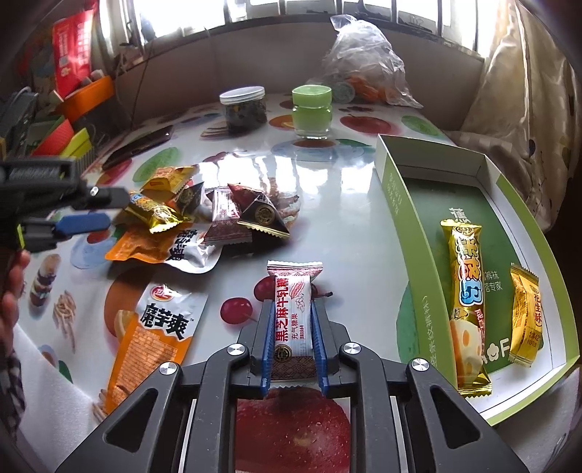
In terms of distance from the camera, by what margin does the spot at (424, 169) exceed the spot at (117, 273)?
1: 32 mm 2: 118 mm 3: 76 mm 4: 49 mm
4
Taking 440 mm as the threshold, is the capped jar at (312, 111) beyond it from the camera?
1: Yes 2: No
2
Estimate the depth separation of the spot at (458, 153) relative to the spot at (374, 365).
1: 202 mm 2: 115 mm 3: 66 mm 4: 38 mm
2
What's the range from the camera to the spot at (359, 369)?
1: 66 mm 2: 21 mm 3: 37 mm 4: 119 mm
1
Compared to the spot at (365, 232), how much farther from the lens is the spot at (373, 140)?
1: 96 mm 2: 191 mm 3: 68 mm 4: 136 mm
1
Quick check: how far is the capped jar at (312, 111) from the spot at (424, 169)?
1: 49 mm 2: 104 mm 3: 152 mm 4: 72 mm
3
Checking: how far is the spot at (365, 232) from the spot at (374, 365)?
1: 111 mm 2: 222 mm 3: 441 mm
1
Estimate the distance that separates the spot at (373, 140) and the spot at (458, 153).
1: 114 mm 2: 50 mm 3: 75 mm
1
